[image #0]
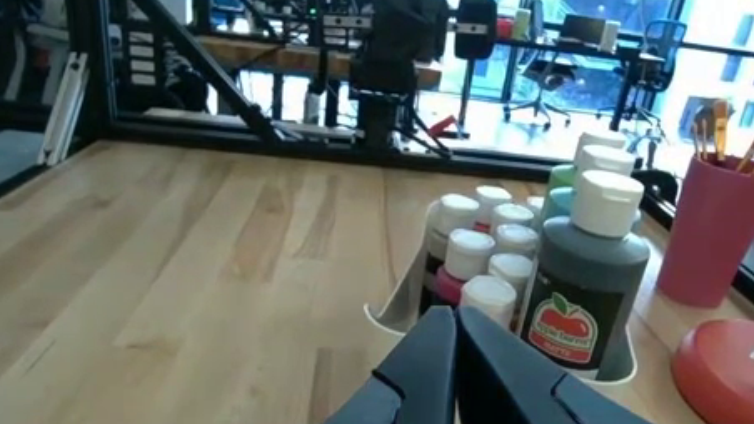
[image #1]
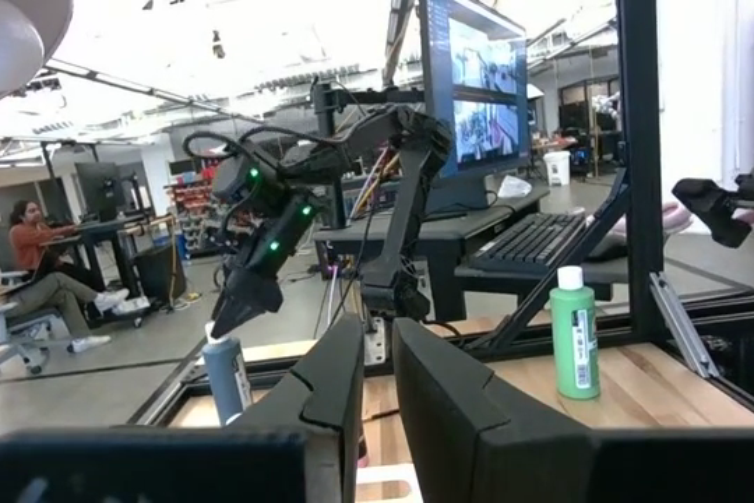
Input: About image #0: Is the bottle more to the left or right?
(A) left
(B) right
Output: (B) right
